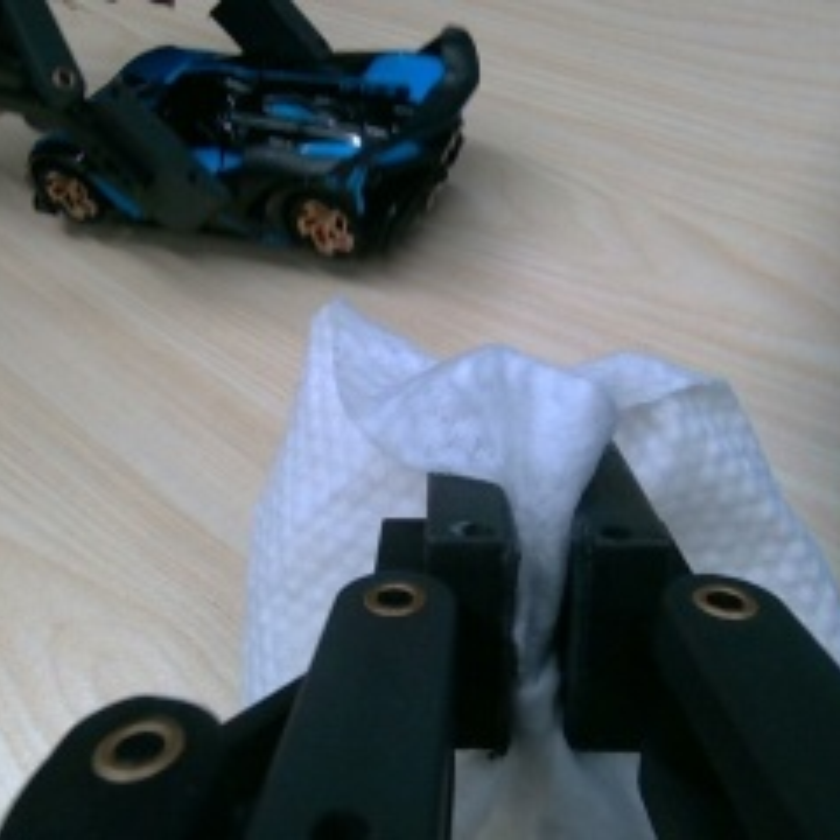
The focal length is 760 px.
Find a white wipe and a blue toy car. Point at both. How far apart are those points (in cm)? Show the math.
White wipe: at (446, 428), depth ≈ 9.5 cm
Blue toy car: at (316, 131), depth ≈ 21.2 cm
Difference across the image ≈ 8.9 cm
Depth difference = 21.2 − 9.5 = 11.7 cm
Straight-line distance = √(difference across the image² + depth difference²) = √(8.9² + 11.7²) = 14.7 cm
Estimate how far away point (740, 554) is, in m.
0.101
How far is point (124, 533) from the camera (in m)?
0.178
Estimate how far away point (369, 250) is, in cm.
22.2
